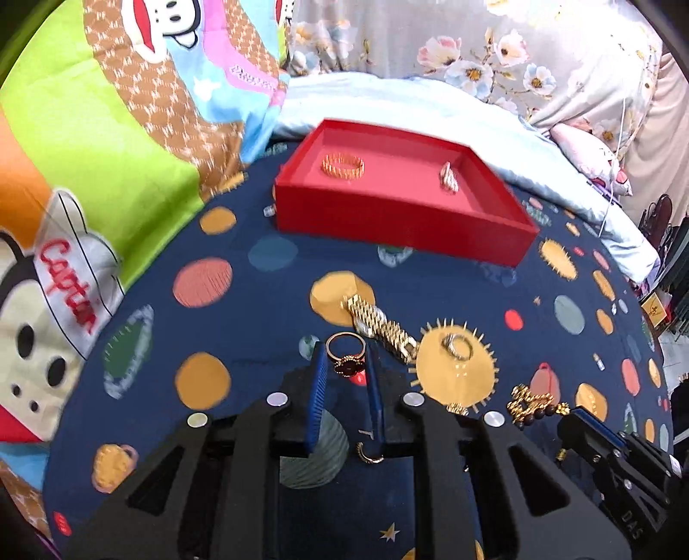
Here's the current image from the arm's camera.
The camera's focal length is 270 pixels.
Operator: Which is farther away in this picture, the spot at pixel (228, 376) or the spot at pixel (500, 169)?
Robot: the spot at pixel (500, 169)
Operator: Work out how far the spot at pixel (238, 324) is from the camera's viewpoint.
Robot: 162 millimetres
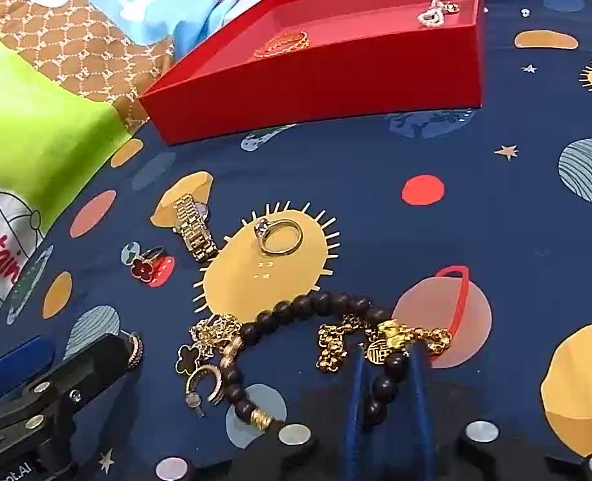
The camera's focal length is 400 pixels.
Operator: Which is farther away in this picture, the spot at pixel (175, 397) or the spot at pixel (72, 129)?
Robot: the spot at pixel (72, 129)
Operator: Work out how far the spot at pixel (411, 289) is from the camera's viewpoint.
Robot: 139 millimetres
